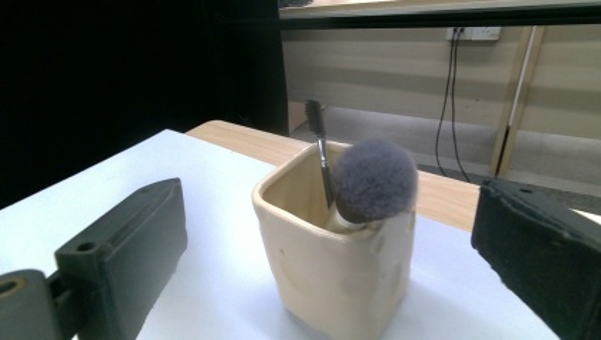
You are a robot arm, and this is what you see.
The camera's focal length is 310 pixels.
Does a 7 centimetres opening suffice to grasp the brush @ (372, 182) across its width? (yes/no)
Answer: Yes.
Find the distance between the brush @ (372, 182) and the camera. Give it in cm.
Answer: 11.4 centimetres.
Give the depth of the cup @ (340, 267) relative to the camera. Give it in cm.
Answer: 15.3 centimetres.
what depth is the thin black wand @ (319, 152) at
Give it in cm.
Answer: 21.8 centimetres.
